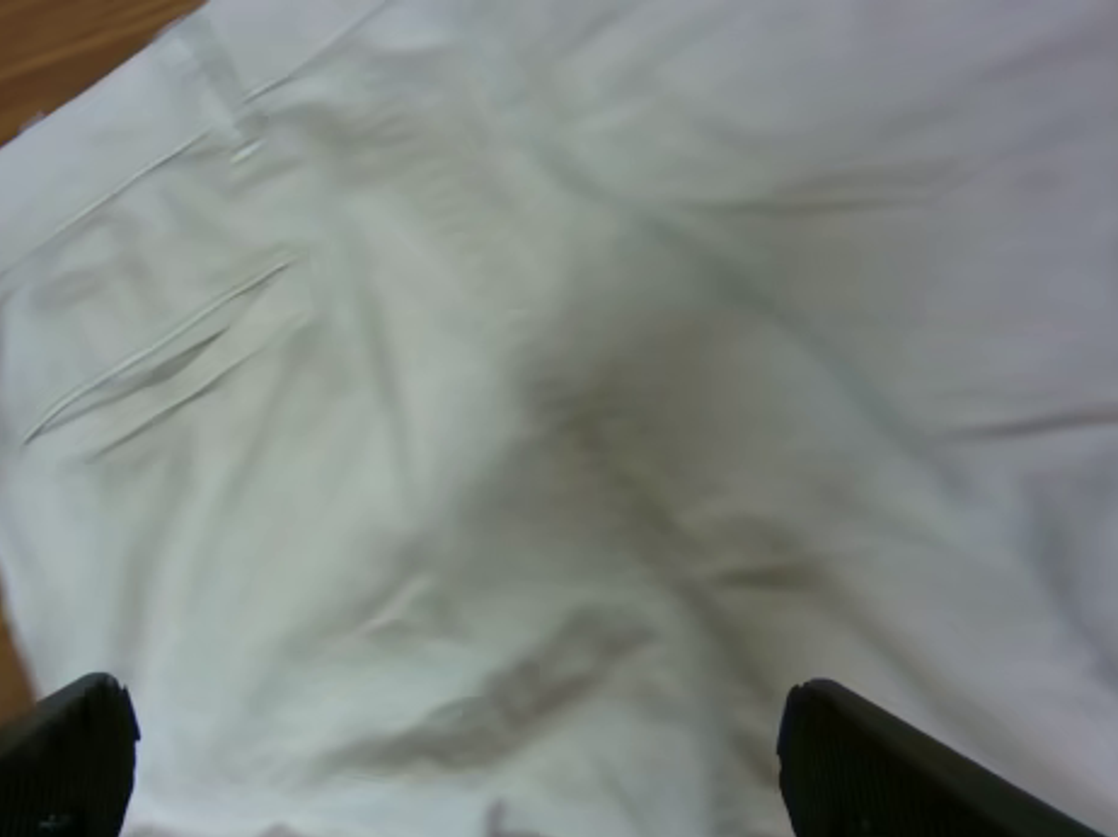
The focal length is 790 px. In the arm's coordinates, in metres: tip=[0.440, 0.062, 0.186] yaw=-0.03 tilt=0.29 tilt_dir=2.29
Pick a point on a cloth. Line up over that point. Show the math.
Cloth: at (577, 366)
Going straight down, the gripper lands at: (568, 418)
Offset right in the picture ≈ 0.002 m
Offset up in the picture ≈ 0.018 m
Picture right, in the arm's axes = (cos(yaw), sin(yaw)) = (cos(-0.03), sin(-0.03)) = (1.000, -0.030)
Picture up, in the arm's axes = (-sin(yaw), cos(yaw)) = (0.030, 1.000)
Move = offset right × picture right + offset up × picture up = 0.002 × (1.000, -0.030) + 0.018 × (0.030, 1.000) = (0.003, 0.018) m
Goal = tip + move = (0.440, 0.062) + (0.003, 0.018) = (0.443, 0.080) m
Distance to move = √(0.003² + 0.018²) = 0.018 m
Lined up before moving (within 0.02 m)? 0.018 < 0.02, so yes
